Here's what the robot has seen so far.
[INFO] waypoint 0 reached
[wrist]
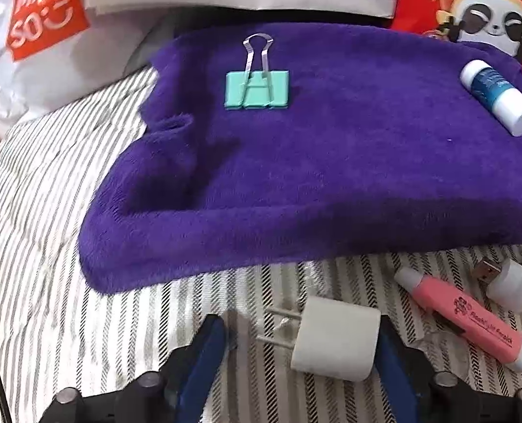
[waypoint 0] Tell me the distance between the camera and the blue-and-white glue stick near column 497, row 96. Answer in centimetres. 18.0cm.
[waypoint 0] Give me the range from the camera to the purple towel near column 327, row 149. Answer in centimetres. 17.3cm.
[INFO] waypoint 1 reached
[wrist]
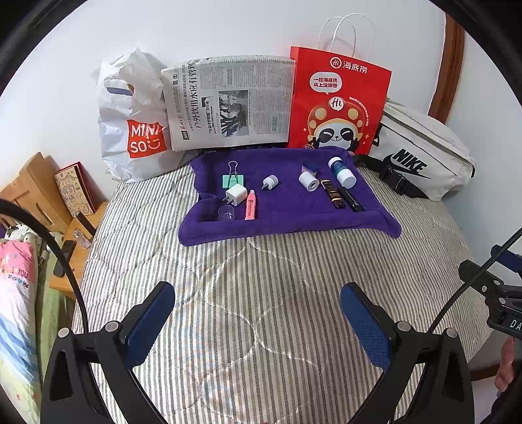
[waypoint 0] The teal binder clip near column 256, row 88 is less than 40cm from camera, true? Yes.
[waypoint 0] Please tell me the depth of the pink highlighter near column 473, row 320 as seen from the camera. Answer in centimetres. 10.1cm.
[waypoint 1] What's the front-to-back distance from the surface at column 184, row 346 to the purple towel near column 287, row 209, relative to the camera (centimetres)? 14.4cm.
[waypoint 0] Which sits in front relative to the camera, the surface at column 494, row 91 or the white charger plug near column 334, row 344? The white charger plug near column 334, row 344.
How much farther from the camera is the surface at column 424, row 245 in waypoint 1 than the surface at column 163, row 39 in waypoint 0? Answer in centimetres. 4.8cm.
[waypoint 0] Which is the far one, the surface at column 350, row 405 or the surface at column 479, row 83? The surface at column 479, row 83.
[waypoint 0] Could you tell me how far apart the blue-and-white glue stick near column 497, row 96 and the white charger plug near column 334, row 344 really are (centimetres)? 24.2cm.
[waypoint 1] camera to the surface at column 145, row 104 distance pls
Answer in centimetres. 25.8cm.
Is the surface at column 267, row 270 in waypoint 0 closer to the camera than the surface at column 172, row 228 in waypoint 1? Yes.
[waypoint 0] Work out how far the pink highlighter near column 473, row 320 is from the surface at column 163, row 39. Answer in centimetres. 34.3cm.
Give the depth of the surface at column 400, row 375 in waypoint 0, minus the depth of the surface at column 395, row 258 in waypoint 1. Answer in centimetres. -22.6cm.
